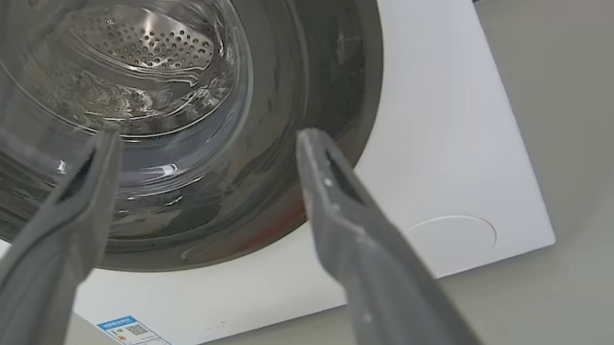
- Check if the spot at 430,292 is closer to camera than the spot at 558,153.
- yes
- Which is farther out, the spot at 212,65 or the spot at 99,313?
- the spot at 99,313
- Which is nearest the camera out of the spot at 486,248 and the spot at 269,47?
- the spot at 269,47
- What is the distance between the camera and the spot at 355,77?
- 35.8 cm
- How far are the spot at 99,313 and the spot at 430,292 from each other?
- 68.1 cm
